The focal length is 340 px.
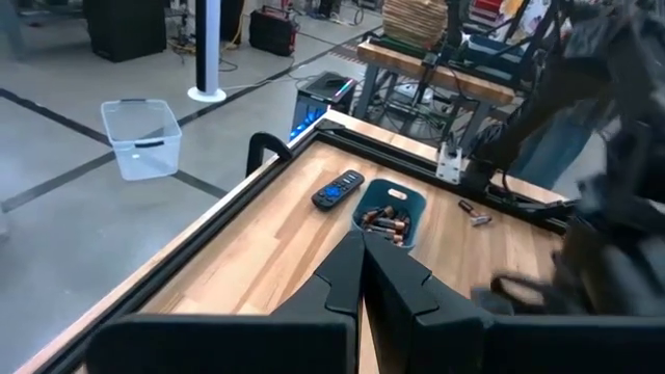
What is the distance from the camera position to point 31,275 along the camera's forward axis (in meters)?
1.26

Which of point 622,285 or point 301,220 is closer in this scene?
point 622,285

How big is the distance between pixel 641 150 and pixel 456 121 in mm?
3003

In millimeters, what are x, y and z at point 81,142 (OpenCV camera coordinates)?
(-1485, -276, 1953)

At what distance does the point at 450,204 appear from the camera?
0.70m

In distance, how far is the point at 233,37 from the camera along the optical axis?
3.75 meters

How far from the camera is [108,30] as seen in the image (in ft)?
9.10

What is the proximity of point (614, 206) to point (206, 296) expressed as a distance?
41.7 cm

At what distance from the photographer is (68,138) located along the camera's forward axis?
1951 mm

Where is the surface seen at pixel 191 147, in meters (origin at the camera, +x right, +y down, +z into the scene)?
(-0.921, -0.276, 2.160)

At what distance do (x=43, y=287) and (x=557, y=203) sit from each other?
65.84 inches

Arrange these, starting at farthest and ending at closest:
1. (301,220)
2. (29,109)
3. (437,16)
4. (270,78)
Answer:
(270,78)
(29,109)
(437,16)
(301,220)

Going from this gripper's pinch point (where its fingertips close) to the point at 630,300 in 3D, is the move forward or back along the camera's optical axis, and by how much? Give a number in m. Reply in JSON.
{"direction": "forward", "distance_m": 0.081}

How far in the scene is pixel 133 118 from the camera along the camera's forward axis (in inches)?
76.62

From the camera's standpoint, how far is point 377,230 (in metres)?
0.57

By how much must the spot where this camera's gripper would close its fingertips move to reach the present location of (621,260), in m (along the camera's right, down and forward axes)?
(0.173, 0.026, 0.102)

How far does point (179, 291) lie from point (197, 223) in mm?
109

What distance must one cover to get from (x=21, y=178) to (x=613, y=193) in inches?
87.89

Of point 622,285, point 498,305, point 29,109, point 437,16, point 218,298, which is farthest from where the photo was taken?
point 29,109

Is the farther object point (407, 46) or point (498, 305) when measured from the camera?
point (407, 46)

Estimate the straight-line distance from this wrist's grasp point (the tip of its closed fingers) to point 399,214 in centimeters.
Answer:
51.0

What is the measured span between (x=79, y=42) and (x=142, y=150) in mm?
2241

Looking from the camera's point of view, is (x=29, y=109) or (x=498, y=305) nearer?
(x=498, y=305)

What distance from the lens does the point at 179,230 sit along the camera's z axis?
62.69 inches

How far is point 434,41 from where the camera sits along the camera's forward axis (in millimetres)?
1764

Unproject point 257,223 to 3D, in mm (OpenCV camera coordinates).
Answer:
(-122, 54, 532)

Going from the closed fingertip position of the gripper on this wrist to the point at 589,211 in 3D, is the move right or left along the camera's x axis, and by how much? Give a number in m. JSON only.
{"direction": "right", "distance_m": 0.184}
